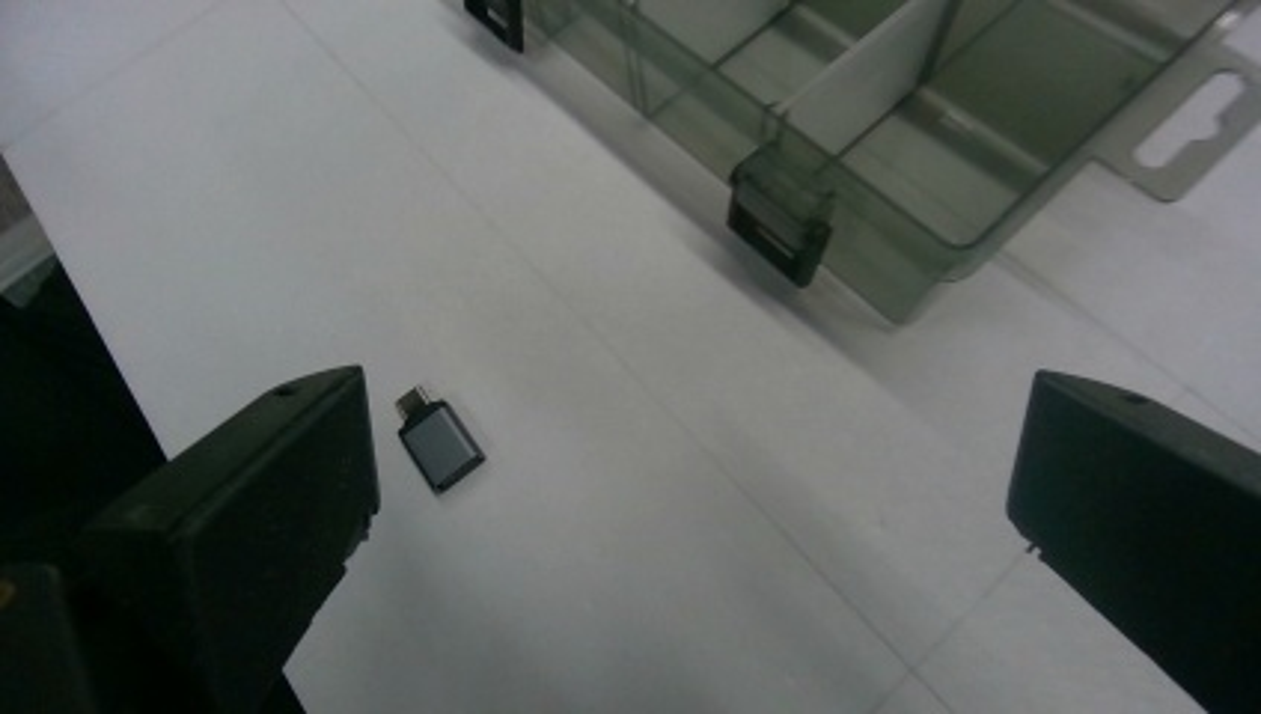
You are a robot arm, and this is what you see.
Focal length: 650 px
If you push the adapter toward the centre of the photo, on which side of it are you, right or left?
left
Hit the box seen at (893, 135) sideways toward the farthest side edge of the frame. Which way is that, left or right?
left
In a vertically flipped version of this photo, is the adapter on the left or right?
left
